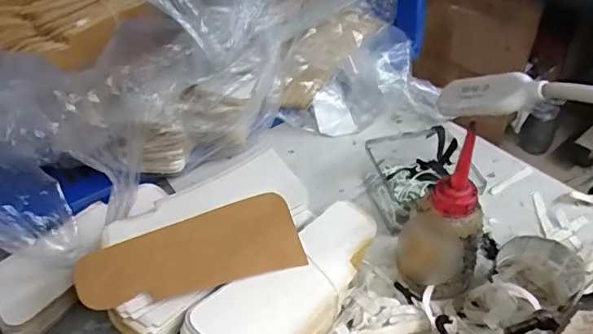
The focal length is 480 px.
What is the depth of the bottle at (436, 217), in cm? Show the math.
Edge pixels: (472, 122), (432, 298)
Real size ~ 15.1 cm
Size in the image = sqrt((472 - 432)**2 + (298 - 122)**2) = 180 px
Depth = focal length * real size / size in the image = 480 * 15.1 / 180 = 40.3 cm
